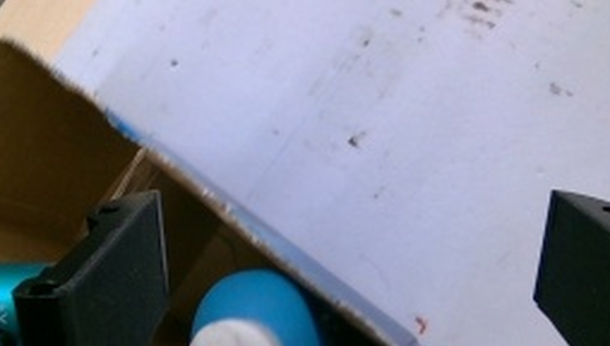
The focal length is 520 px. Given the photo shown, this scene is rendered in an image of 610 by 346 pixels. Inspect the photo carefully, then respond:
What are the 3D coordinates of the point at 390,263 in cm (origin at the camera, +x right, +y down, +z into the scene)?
(5.9, 6.3, 35.8)

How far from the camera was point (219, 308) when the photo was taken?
0.191 m

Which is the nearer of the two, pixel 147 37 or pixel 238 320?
pixel 238 320

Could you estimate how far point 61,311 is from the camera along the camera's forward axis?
6.8 cm

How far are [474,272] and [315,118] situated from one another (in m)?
0.156

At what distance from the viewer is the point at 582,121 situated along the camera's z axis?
1.179ft

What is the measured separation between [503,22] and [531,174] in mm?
112

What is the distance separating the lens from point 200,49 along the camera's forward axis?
414 millimetres

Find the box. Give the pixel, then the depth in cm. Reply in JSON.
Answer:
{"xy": [3, 176], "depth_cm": 29.8}

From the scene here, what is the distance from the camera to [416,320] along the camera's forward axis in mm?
348

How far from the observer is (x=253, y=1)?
41.6cm

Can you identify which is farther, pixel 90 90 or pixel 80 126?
pixel 90 90

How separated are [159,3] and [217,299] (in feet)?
1.004

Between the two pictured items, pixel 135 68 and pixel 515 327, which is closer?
pixel 515 327

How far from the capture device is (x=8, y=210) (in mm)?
318

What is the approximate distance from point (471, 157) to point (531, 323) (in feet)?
0.389

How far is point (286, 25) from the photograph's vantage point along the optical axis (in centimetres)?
40.8

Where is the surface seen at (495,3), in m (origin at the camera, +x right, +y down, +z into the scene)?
(0.139, -0.122, 0.386)
